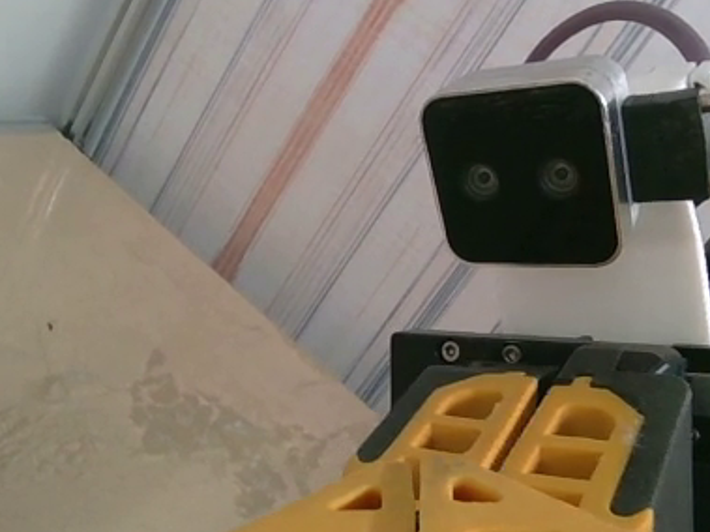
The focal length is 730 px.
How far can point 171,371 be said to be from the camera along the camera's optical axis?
2.073ft

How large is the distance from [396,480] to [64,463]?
1.555 ft

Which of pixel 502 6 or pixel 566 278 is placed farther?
pixel 502 6

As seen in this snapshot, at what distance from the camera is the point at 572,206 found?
15.4 cm

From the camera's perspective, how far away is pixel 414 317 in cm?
78.0

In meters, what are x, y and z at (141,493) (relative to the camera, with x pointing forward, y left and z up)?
(0.518, 0.145, -0.155)

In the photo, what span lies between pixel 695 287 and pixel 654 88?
4.6 centimetres

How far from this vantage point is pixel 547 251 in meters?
0.16

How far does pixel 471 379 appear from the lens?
0.501 feet

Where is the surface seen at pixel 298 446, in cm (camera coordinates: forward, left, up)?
(64.2, 4.7, -15.4)

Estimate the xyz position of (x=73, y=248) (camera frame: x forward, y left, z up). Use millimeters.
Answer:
(693, 258, 17)

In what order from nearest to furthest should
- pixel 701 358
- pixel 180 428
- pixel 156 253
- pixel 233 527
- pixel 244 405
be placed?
pixel 701 358
pixel 233 527
pixel 180 428
pixel 244 405
pixel 156 253

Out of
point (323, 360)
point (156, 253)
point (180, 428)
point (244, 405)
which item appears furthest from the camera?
point (323, 360)

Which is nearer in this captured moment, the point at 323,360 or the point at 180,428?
the point at 180,428

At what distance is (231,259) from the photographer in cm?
86.7

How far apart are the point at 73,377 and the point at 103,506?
0.379ft

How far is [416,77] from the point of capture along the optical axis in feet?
2.41

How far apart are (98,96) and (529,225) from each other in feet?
2.74

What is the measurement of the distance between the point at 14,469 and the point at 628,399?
1.480 feet

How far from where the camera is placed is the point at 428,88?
733 millimetres

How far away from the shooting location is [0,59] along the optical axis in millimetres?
837

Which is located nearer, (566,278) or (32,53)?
(566,278)

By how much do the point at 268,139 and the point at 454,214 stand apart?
26.56 inches
